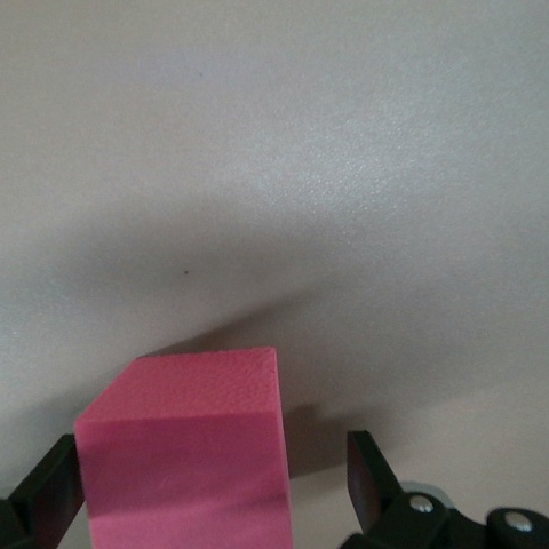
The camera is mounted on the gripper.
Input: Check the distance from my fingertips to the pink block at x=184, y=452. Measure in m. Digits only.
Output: 0.041
